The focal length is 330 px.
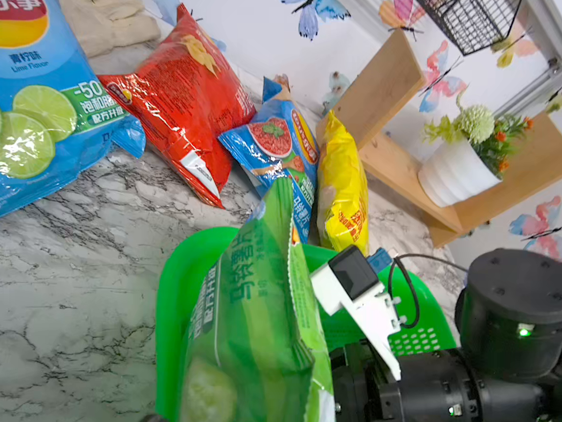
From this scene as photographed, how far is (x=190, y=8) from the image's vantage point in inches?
22.80

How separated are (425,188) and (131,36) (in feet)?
1.883

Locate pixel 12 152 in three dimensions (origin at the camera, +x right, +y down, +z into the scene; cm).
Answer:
(-20.3, -4.0, 25.9)

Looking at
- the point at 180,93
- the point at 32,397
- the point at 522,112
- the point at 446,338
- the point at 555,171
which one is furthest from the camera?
the point at 522,112

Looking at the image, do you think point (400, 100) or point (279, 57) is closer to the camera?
point (400, 100)

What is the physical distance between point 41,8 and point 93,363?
0.274 m

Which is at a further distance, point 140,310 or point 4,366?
point 140,310

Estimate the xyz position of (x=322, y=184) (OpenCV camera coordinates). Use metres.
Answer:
(0.058, -0.032, 0.455)

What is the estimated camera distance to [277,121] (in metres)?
0.433

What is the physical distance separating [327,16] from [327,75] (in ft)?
0.343

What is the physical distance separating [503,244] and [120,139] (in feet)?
2.759

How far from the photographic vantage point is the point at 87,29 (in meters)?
0.428

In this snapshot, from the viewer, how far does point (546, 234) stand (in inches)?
28.21

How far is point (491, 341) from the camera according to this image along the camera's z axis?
17.7 centimetres

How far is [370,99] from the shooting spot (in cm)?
56.2

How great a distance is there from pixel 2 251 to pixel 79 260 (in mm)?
52

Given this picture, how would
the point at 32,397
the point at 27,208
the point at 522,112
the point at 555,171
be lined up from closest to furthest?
the point at 32,397
the point at 27,208
the point at 555,171
the point at 522,112

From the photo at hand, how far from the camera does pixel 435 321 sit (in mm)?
408

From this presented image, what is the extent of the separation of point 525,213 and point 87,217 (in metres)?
0.881

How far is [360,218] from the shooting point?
0.429 metres

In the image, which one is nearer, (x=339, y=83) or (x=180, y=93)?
(x=180, y=93)

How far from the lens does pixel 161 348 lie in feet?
0.677

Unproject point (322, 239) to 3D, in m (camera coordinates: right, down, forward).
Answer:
(0.055, 0.037, 0.431)
